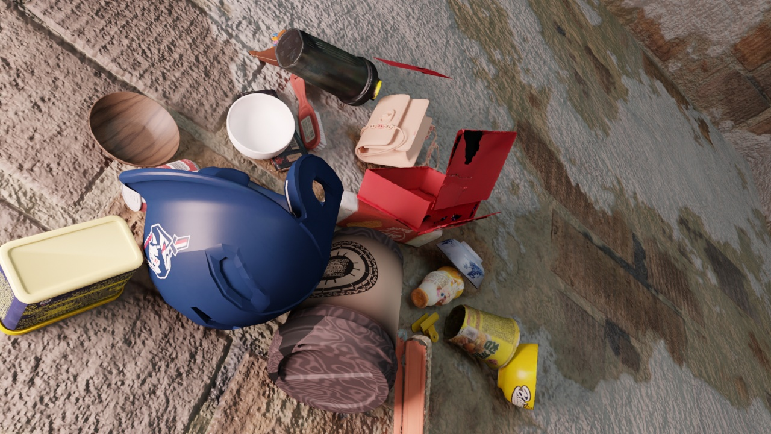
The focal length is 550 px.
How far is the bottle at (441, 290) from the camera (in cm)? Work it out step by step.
Edges: (412, 302), (462, 277)
Real size across the line of sight ≈ 10.0 cm
Size in pixels = √((462 − 412)² + (302 − 277)²) = 56 px
Depth = focal length × real size ÷ size in pixels = 550 × 10.0 ÷ 56 = 98.2 cm
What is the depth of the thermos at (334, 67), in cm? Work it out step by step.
Edges: (277, 42), (378, 92)
Real size across the line of sight ≈ 20.8 cm
Size in pixels = √((378 − 277)² + (92 − 42)²) = 113 px
Depth = focal length × real size ÷ size in pixels = 550 × 20.8 ÷ 113 = 101.2 cm
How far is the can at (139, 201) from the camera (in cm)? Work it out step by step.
Edges: (124, 202), (198, 165)
Real size across the line of sight ≈ 11.2 cm
Size in pixels = √((198 − 124)² + (202 − 165)²) = 83 px
Depth = focal length × real size ÷ size in pixels = 550 × 11.2 ÷ 83 = 74.2 cm
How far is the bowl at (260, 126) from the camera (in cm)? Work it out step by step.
Edges: (226, 126), (295, 126)
Real size across the line of sight ≈ 11.1 cm
Size in pixels = 295 − 226 = 69 px
Depth = focal length × real size ÷ size in pixels = 550 × 11.1 ÷ 69 = 88.5 cm
